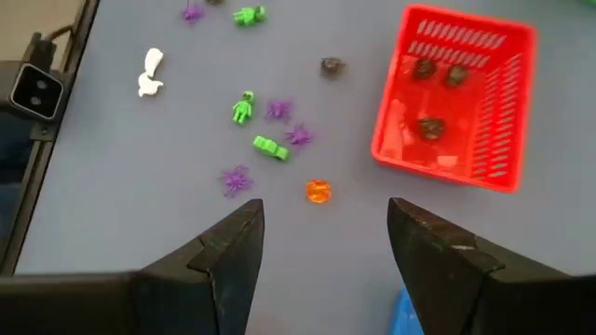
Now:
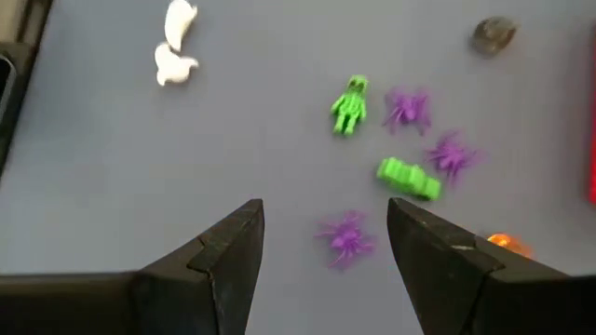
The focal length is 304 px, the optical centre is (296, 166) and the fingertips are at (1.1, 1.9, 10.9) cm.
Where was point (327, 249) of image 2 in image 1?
[222, 185]
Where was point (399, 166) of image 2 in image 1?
[263, 140]
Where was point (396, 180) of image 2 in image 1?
[260, 147]
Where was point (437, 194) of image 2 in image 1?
[285, 156]
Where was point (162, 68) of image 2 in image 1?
[142, 87]
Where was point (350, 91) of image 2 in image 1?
[243, 99]
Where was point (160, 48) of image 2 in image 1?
[142, 75]
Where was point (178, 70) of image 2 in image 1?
[151, 88]
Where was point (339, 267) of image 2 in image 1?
[230, 195]
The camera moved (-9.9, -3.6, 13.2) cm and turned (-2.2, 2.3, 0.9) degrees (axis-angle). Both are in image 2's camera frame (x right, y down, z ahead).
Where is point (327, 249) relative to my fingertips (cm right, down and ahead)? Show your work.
Same point in image 1: (222, 185)
Lens distortion: small
Corrected for the turn = (222, 185) rotated by (2.2, -2.3, -0.9) degrees = (209, 175)
Parallax in x = 209 - 327 = -118 px
Pixels from centre = 209 - 296 = -87 px
Depth = (focal length × move right - pixels from centre × move ahead) / parallax = (304 × (-9.9) - (-87) × 13.2) / (-118) = (-3009.6 - (-1148.4)) / (-118) = -1861.2 / (-118) = 15.8 cm
Right of the camera = (x - centre x) × depth / focal length = (327 - 296) × 15.8 / 304 = 1.6 cm
Down from the camera = (y - centre y) × depth / focal length = (249 - 166) × 15.8 / 304 = 4.3 cm
From the fingertips = (right, down, depth) - fingertips = (1.6, 4.3, 15.8) - (1.1, 1.9, 10.9) = (0.5, 2.4, 4.9) cm
Would closing now pinch that exact spot? no
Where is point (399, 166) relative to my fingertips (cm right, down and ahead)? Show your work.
Same point in image 1: (263, 140)
Lens distortion: small
Corrected for the turn = (263, 140) rotated by (2.2, -2.3, -0.9) degrees = (250, 129)
Parallax in x = 250 - 399 = -149 px
Pixels from centre = 250 - 296 = -46 px
Depth = (focal length × move right - pixels from centre × move ahead) / parallax = (304 × (-9.9) - (-46) × 13.2) / (-149) = (-3009.6 - (-607.2)) / (-149) = -2402.4 / (-149) = 16.1 cm
Right of the camera = (x - centre x) × depth / focal length = (399 - 296) × 16.1 / 304 = 5.5 cm
Down from the camera = (y - centre y) × depth / focal length = (166 - 166) × 16.1 / 304 = 0.0 cm
From the fingertips = (right, down, depth) - fingertips = (5.5, 0.0, 16.1) - (1.1, 1.9, 10.9) = (4.4, -1.9, 5.2) cm
Would closing now pinch that exact spot? no
